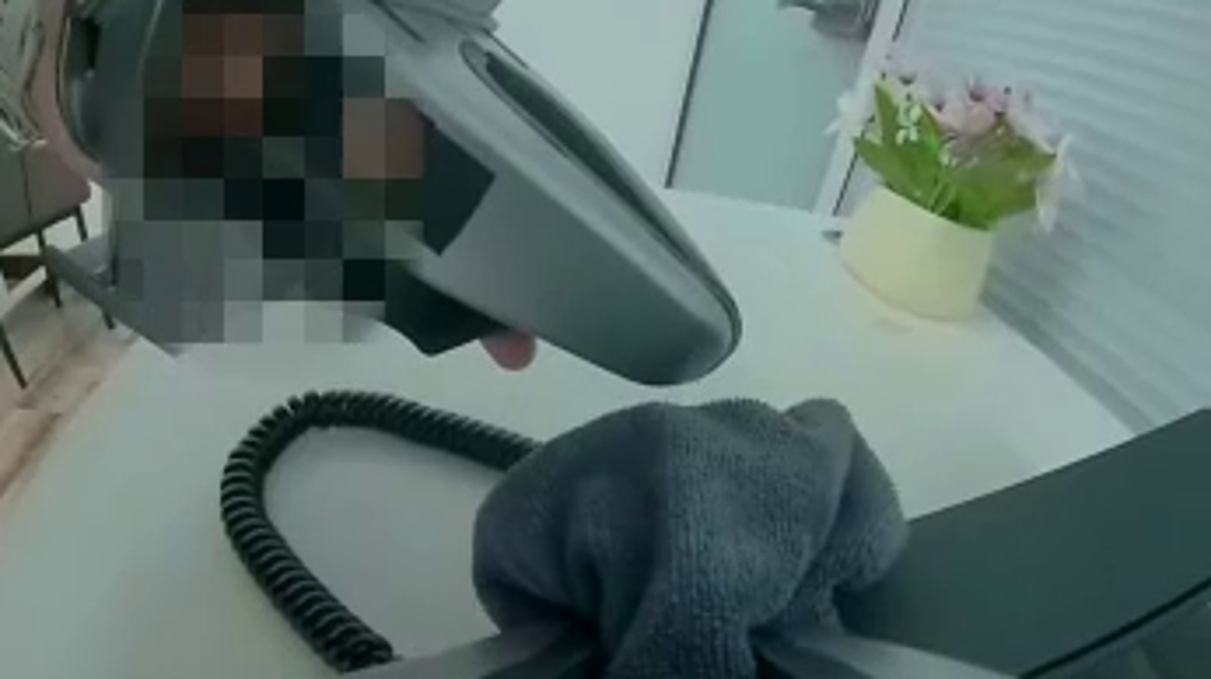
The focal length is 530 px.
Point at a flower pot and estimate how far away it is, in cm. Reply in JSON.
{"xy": [922, 253], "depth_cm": 38.6}
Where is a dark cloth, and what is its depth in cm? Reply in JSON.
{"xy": [687, 502], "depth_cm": 9.6}
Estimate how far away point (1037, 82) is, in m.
0.419
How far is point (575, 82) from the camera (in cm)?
142.7
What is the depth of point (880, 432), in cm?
25.7
